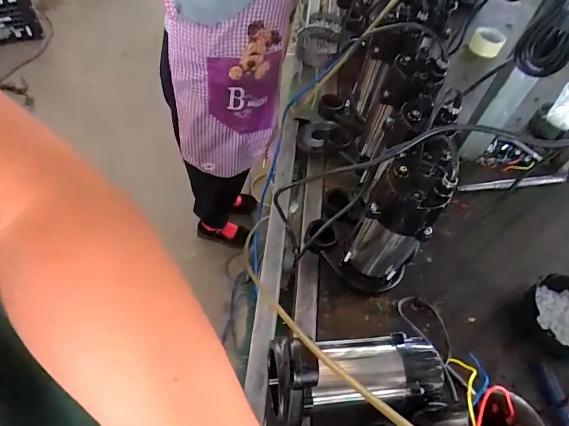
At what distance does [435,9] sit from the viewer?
73.0 centimetres

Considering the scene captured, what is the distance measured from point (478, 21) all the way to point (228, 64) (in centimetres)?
93.6

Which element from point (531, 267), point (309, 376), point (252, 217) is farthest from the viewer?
point (252, 217)

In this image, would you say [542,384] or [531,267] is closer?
[542,384]

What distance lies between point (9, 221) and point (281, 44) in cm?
83.0

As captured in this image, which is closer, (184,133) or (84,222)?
(84,222)

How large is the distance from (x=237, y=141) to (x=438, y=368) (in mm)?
739

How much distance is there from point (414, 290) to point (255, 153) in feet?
1.997

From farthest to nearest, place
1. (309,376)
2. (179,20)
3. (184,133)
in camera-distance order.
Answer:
1. (184,133)
2. (179,20)
3. (309,376)

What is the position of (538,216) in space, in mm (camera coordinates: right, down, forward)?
(534, 7, 802)

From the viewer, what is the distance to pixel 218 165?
3.661ft

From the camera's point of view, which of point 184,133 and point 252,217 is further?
point 252,217

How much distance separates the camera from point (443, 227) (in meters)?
0.763

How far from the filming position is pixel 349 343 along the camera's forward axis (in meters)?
0.536

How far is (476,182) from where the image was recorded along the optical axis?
840 millimetres

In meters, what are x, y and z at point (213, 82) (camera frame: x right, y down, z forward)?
(-0.165, -0.305, 0.893)

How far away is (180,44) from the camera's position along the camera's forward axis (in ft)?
2.830

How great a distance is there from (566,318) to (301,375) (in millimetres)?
528

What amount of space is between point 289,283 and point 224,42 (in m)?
0.864

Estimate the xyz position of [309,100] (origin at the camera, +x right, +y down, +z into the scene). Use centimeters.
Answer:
(5.7, -25.4, 85.9)

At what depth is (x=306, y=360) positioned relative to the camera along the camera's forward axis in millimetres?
442

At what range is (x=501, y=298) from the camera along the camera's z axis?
0.703 m

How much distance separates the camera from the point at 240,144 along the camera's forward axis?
1.047 metres
